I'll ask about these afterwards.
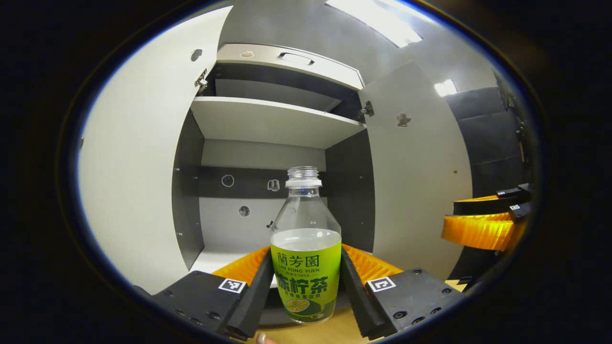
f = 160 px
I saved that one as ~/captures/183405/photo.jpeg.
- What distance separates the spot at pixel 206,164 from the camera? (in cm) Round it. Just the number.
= 45
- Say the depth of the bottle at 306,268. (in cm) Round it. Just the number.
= 9
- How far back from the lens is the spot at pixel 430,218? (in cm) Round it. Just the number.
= 23
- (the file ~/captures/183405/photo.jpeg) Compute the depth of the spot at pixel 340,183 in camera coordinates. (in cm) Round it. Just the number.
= 55
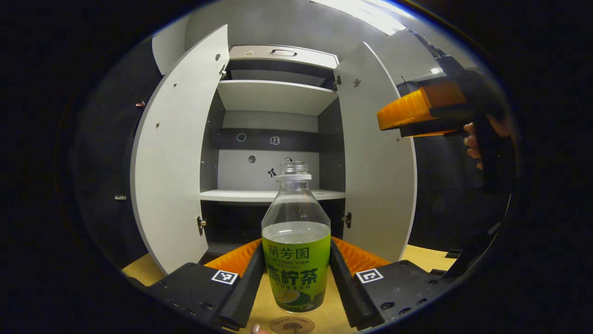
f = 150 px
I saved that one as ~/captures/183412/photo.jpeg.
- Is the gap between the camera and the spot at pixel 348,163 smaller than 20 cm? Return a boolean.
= false
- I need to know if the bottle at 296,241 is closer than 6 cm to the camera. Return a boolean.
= false
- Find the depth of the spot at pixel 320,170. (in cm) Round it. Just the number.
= 73
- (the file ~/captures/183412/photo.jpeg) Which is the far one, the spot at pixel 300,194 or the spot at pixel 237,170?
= spot at pixel 237,170
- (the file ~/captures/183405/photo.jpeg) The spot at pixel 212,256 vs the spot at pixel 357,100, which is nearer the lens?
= spot at pixel 212,256
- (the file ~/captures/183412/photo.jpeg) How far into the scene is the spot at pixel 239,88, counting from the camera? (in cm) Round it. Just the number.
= 47
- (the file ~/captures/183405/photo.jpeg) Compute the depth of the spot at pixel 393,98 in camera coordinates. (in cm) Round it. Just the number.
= 32
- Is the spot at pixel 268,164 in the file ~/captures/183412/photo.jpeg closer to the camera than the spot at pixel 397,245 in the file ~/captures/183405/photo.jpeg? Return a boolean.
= false
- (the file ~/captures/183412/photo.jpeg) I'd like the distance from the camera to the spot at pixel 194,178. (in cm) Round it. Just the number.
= 33
